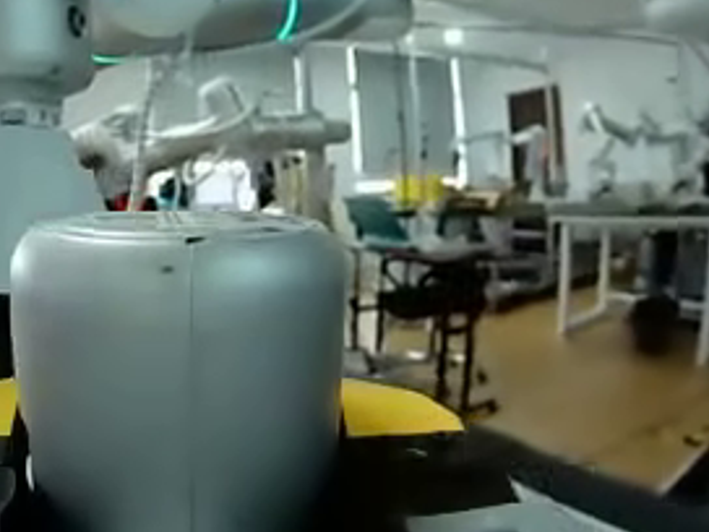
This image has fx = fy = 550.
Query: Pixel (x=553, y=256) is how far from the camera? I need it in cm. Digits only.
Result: 455.6
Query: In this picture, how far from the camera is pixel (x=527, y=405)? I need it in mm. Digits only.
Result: 2360
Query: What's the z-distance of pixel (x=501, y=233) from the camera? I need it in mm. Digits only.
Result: 5007
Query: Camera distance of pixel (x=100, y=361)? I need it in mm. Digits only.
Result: 67
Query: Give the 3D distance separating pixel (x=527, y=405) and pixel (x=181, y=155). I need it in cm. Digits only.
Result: 184.6
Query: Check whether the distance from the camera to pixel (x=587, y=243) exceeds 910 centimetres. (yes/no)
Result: no
